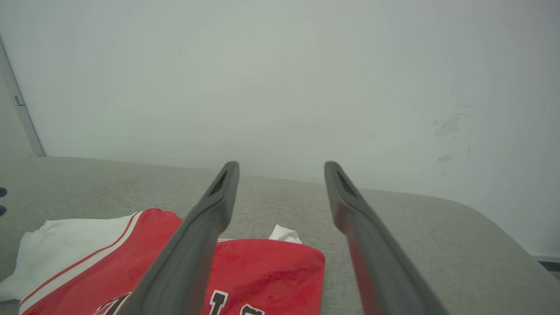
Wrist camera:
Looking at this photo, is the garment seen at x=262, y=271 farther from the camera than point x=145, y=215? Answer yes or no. no
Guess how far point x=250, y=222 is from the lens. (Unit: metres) Point x=250, y=222 sits 0.315 metres from the camera.
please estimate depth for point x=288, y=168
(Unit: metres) The z-distance from the camera to point x=288, y=168 is 0.644 metres.
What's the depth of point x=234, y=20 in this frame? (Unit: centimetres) The distance between the lens and point x=234, y=20 is 52.1 centimetres.
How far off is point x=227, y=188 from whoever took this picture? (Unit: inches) From the viewpoint of this photo, point x=227, y=188 is 3.6 inches away.
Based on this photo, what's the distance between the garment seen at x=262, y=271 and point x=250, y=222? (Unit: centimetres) Point x=250, y=222 lies at a distance from the garment seen at x=262, y=271 of about 11.7 centimetres.
